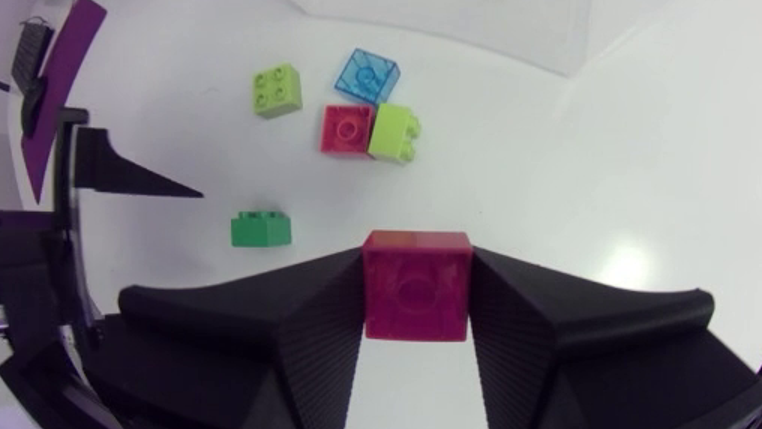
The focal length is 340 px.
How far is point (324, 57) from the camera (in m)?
0.246
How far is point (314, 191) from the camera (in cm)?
23.0
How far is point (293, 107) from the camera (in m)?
0.233
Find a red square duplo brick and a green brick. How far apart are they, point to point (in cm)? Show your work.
Red square duplo brick: pixel (347, 123), depth ≈ 21.4 cm
Green brick: pixel (276, 84), depth ≈ 22.6 cm
Offset across the image ≈ 6.5 cm
Depth offset = 22.6 - 21.4 = 1.2 cm
Straight-line distance = sqrt(offset across the image^2 + depth offset^2) = sqrt(6.5^2 + 1.2^2) = 6.6 cm
